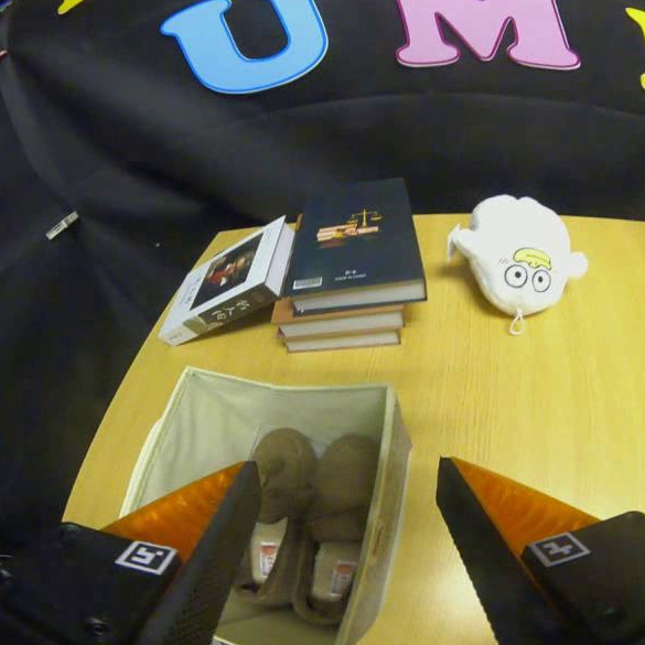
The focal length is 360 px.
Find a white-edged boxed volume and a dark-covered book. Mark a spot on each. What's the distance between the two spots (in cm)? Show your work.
White-edged boxed volume: at (230, 287), depth: about 51.2 cm
Dark-covered book: at (357, 268), depth: about 42.9 cm
Gap in the image plane: about 18.6 cm
Depth gap = 51.2 - 42.9 = 8.3 cm
Total distance = sqrt(gap in the image plane^2 + depth gap^2) = sqrt(18.6^2 + 8.3^2) = 20.4 cm
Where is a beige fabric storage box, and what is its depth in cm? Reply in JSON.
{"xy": [221, 408], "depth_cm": 35.6}
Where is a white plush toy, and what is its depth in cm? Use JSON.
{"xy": [514, 240], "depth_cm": 42.4}
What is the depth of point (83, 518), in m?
0.398
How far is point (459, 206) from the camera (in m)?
0.725
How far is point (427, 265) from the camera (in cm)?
58.2
